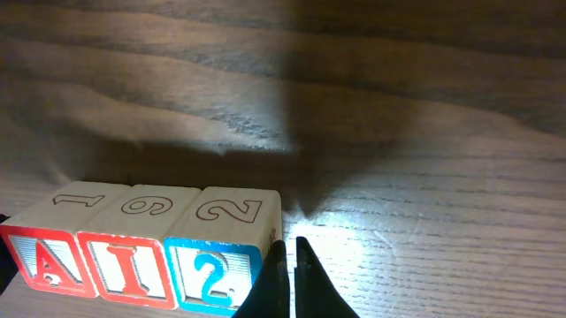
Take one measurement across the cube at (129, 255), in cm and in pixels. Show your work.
Real size ~ 4.0 cm
Edge pixels: (120, 301), (144, 185)
Apparent size = sqrt((144 - 120)**2 + (301 - 185)**2) = 118 px
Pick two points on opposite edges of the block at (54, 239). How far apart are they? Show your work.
Real size ~ 3.9 cm
Edge pixels: (39, 290), (72, 183)
Apparent size = sqrt((72 - 39)**2 + (290 - 183)**2) = 112 px
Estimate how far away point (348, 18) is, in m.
0.078
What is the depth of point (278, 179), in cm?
10.2
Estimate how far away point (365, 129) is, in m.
0.089
